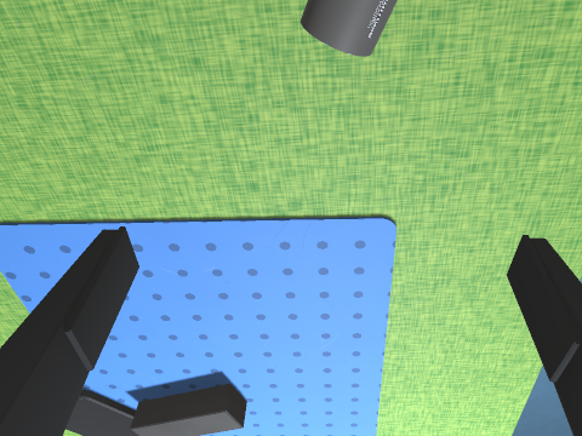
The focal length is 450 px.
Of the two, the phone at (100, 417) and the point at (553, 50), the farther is the phone at (100, 417).
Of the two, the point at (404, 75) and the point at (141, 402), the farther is the point at (141, 402).
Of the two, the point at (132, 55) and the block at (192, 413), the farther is the block at (192, 413).
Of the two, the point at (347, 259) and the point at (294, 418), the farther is the point at (294, 418).
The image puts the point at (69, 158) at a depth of 257 millimeters.
